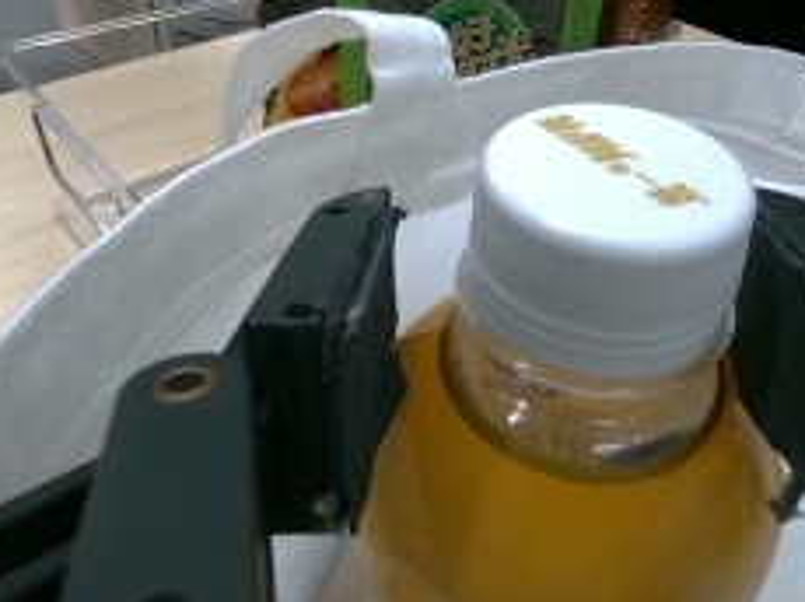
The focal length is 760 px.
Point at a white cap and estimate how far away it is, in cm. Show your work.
Position in the image: (610, 211)
Opposite edges: (475, 214), (740, 267)
Size in pixels = √((740 − 475)² + (267 − 214)²) = 270 px
Physical size ≈ 2.5 cm
Distance = focal length × physical size / size in pixels = 760 × 2.5 / 270 = 7.0 cm
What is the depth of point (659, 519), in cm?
7.8
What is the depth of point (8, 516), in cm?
6.1
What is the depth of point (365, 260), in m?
0.09
